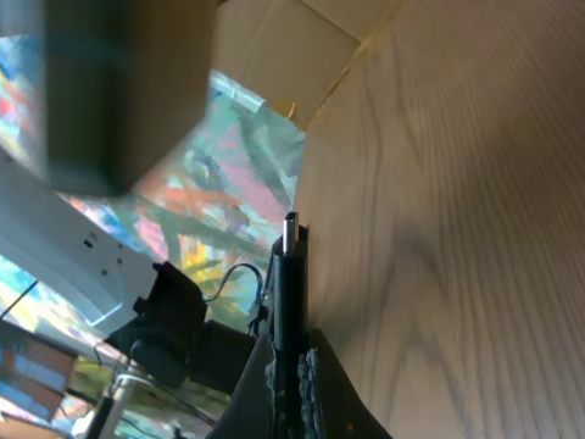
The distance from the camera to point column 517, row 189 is 9.7 in.
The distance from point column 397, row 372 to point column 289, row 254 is 8.2 in.
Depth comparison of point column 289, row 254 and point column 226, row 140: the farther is point column 226, row 140.
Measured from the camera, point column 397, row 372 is 10.3 in away.
